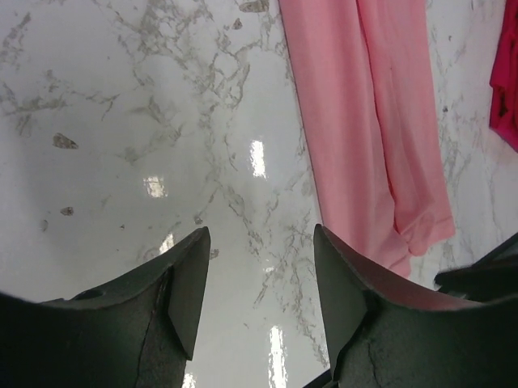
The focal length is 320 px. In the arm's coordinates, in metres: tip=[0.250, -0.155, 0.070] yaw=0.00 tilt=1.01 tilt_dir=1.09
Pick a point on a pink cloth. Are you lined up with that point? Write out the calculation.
Pink cloth: at (360, 56)
Going straight down, the gripper lands at: (202, 222)
Error right in the image ≈ 0.142 m
Error up in the image ≈ 0.132 m
Image right, in the arm's axes = (cos(yaw), sin(yaw)) = (cos(0.00), sin(0.00)) = (1.000, 0.000)
Image up, in the arm's axes = (-sin(yaw), cos(yaw)) = (0.000, 1.000)
Move = error right × image right + error up × image up = 0.142 × (1.000, 0.000) + 0.132 × (0.000, 1.000) = (0.142, 0.132) m
Goal = tip + move = (0.250, -0.155) + (0.142, 0.132) = (0.392, -0.023) m
Length of the move = √(0.142² + 0.132²) = 0.194 m
Lined up (within 0.02 m)? 0.194 ≥ 0.02, so no
